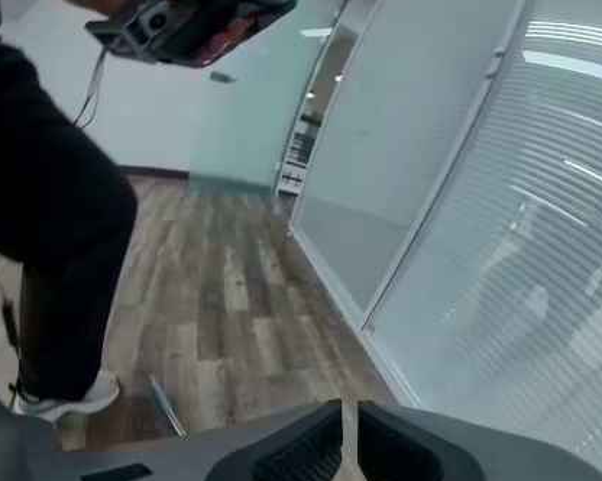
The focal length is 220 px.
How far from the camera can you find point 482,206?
1.562 ft

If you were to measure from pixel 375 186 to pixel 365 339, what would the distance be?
64.0 cm

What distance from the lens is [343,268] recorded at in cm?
101.7

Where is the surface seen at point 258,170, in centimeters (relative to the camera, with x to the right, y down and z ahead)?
(-43.4, -70.9, 225.8)

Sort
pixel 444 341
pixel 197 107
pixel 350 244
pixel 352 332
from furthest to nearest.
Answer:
pixel 197 107 > pixel 350 244 > pixel 352 332 > pixel 444 341

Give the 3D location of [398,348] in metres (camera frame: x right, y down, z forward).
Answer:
(0.336, 0.370, 0.644)

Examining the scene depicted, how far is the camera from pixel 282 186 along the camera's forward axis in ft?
8.143

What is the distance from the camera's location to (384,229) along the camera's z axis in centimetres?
81.2

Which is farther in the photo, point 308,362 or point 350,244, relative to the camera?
point 350,244

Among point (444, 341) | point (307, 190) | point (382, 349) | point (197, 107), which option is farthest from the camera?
point (197, 107)

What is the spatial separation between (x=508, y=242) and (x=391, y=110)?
73.6 cm

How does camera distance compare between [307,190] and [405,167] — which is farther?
[307,190]

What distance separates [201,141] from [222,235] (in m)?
1.206

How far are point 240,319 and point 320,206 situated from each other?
2.712 ft

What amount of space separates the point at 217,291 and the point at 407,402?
806 mm

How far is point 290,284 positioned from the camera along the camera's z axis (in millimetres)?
1024

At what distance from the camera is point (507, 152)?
0.422m

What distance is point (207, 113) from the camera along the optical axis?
190.1 centimetres

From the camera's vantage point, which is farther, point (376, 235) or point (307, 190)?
point (307, 190)

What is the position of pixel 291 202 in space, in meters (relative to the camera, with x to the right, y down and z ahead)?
(-0.102, -0.407, 2.379)

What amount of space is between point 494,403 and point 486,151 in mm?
690

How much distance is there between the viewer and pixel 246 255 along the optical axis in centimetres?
115.2

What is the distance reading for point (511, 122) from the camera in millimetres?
412
